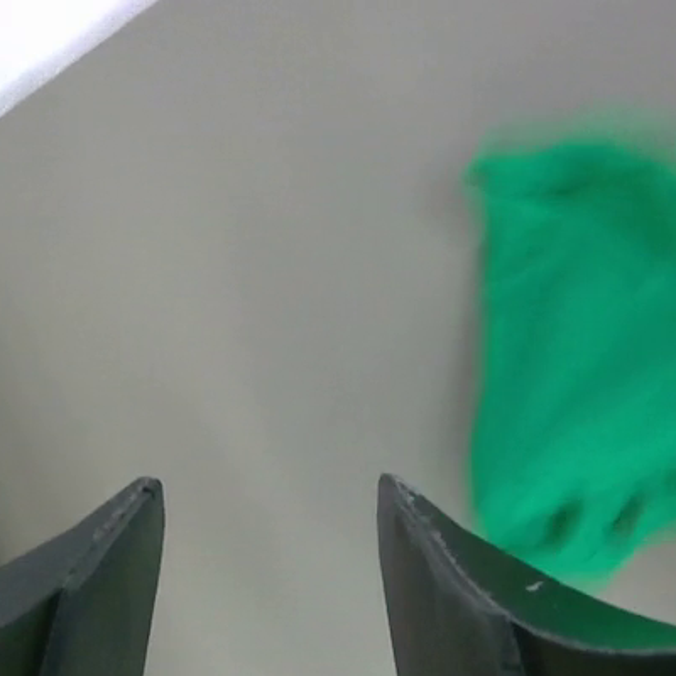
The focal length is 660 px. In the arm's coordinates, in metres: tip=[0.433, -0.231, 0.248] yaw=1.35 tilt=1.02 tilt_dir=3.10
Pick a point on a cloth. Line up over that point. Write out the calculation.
Cloth: pixel (636, 413)
Where the gripper would land: (383, 491)
Offset right in the picture ≈ 0.126 m
Offset up in the picture ≈ 0.038 m
Picture right, in the arm's axes = (cos(yaw), sin(yaw)) = (cos(1.35), sin(1.35)) = (0.219, 0.976)
Picture up, in the arm's axes = (-sin(yaw), cos(yaw)) = (-0.976, 0.219)
Move = offset right × picture right + offset up × picture up = 0.126 × (0.219, 0.976) + 0.038 × (-0.976, 0.219) = (-0.009, 0.131) m
New position = tip + move = (0.433, -0.231) + (-0.009, 0.131) = (0.424, -0.100) m
Length of the move = √((-0.009)² + 0.131²) = 0.131 m
Lined up to begin with (within 0.02 m)? 0.131 ≥ 0.02, so no
